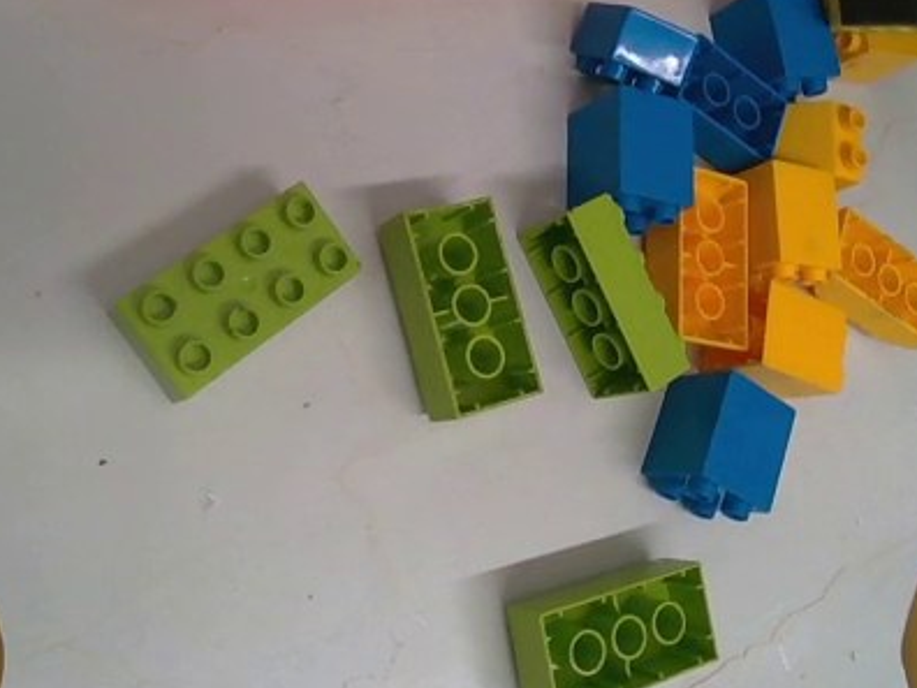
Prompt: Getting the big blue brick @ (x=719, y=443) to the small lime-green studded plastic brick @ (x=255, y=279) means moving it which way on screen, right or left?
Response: Left.

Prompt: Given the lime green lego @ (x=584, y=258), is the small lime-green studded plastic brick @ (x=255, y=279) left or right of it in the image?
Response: Left.

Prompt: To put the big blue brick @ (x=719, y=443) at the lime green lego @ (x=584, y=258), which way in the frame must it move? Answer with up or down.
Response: Up.

